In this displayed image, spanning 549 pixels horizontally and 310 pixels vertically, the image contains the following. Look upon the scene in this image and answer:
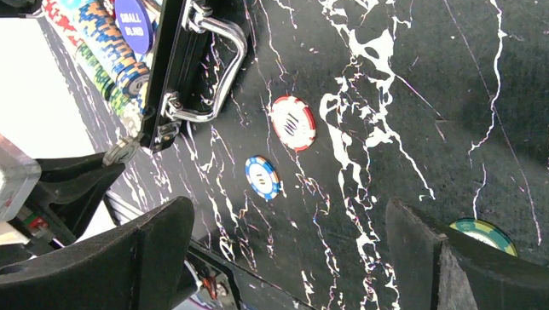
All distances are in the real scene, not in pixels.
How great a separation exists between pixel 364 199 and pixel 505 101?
0.112 m

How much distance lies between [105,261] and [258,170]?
0.762 ft

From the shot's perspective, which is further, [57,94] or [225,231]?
[57,94]

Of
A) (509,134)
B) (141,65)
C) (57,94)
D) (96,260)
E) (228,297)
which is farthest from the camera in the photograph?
(57,94)

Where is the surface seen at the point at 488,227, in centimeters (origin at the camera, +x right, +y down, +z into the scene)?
(11.1, 3.8, 18.2)

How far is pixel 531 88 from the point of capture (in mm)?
146

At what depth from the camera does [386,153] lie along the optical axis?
0.705ft

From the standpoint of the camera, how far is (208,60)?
311 millimetres

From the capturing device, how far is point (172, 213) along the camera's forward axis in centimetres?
13.0

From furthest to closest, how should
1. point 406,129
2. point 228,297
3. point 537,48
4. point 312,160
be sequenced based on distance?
1. point 228,297
2. point 312,160
3. point 406,129
4. point 537,48

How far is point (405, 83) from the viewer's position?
18.8 cm

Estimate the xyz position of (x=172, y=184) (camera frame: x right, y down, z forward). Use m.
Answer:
(-0.128, 0.038, 0.481)

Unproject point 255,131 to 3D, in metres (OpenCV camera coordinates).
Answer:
(-0.015, -0.019, 0.304)

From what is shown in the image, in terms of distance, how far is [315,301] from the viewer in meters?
0.344

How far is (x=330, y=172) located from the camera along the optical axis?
0.257 meters

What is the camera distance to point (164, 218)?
0.123 m

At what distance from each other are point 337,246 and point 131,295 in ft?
0.684

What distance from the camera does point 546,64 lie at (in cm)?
13.8

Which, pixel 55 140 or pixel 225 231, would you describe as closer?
pixel 225 231

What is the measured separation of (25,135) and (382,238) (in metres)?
0.644

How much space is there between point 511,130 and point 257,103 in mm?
178

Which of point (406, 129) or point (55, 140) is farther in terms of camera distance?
point (55, 140)

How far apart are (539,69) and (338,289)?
0.758 feet
